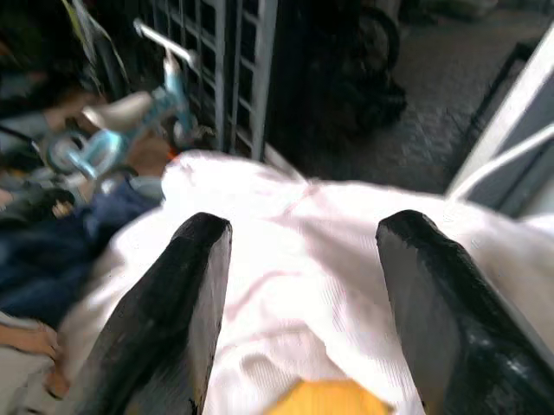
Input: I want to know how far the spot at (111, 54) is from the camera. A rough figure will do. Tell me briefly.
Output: Maybe 1176 millimetres.
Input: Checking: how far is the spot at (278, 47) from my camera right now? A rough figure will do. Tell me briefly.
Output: Roughly 938 millimetres from the viewpoint.
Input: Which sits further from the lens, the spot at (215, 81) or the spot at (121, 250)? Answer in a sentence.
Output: The spot at (215, 81) is the farther one.
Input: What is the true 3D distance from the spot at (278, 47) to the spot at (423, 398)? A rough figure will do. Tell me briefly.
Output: Around 977 millimetres.
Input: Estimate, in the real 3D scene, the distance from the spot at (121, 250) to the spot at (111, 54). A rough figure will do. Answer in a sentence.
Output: I get 1171 millimetres.
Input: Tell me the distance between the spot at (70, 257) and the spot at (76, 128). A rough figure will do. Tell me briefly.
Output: Looks like 1108 millimetres.
